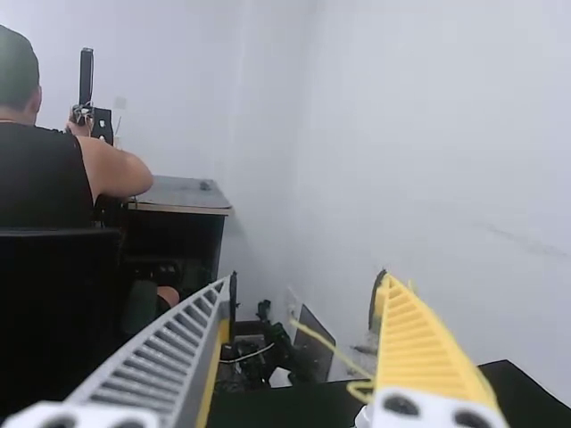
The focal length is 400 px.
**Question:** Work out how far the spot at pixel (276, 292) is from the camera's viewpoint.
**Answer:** 71 in

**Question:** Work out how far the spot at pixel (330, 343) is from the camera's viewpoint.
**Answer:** 55 in

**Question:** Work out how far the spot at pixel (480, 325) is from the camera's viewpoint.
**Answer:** 33 in

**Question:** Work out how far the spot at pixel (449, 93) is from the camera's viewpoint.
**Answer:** 37 in

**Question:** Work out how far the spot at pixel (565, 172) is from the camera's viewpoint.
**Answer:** 27 in

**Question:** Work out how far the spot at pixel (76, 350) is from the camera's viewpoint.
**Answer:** 27 in

